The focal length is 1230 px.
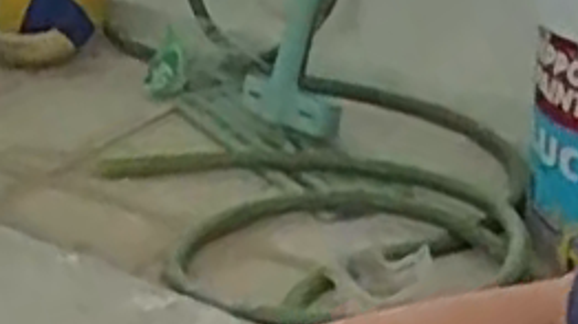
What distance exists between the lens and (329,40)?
148.4 cm

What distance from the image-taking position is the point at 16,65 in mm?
1476

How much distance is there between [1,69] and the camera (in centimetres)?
146.5

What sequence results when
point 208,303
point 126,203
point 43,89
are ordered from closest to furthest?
point 208,303 → point 126,203 → point 43,89

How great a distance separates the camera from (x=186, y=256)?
1.087m

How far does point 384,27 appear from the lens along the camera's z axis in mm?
1535

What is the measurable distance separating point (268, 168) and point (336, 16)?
0.273m

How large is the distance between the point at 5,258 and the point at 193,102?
422mm

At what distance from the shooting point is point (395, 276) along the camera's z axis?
42.56 inches

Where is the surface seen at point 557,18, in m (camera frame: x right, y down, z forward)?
(0.207, -0.111, 0.976)

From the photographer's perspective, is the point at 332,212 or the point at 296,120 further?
the point at 296,120

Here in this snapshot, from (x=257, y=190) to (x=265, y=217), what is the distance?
2.06 inches

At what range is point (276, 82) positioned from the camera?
1303 mm

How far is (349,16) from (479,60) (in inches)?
11.05

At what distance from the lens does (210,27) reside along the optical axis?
1.425 m

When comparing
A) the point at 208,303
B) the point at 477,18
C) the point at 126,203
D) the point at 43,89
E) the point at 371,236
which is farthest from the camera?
the point at 477,18

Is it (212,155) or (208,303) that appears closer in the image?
(208,303)

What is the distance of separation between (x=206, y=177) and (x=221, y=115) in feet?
0.386

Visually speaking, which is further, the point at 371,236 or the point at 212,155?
the point at 212,155

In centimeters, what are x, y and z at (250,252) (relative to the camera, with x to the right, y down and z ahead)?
(-3.5, 8.1, 110.2)

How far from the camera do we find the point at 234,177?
1249 mm

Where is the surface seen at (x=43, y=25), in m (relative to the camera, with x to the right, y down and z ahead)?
(-0.293, -0.163, 1.450)
